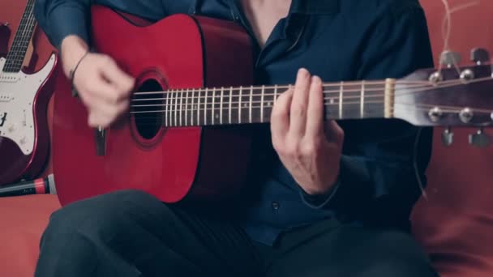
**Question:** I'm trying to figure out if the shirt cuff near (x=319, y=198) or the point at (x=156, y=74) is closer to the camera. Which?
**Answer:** The shirt cuff near (x=319, y=198)

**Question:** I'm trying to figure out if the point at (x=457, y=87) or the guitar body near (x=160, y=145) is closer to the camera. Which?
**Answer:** The point at (x=457, y=87)

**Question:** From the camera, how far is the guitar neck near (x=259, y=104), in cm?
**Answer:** 127.4 cm

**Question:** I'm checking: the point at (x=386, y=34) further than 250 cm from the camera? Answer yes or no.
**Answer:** No

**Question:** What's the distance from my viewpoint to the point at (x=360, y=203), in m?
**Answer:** 1.296 m

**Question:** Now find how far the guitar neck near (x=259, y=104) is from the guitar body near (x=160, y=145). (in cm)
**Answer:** 23.9 cm

